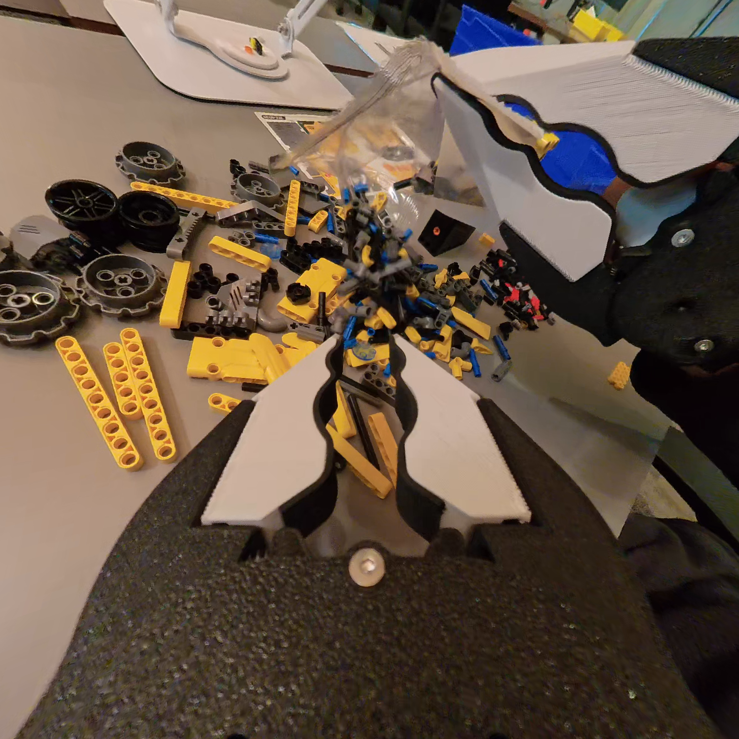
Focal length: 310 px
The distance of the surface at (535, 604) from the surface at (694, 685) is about 11.3 inches.
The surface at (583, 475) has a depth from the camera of 8.9 inches.
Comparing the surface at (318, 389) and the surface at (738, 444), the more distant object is the surface at (738, 444).
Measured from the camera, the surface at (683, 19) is 171.9 inches away.
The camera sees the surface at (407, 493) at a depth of 2.8 inches.
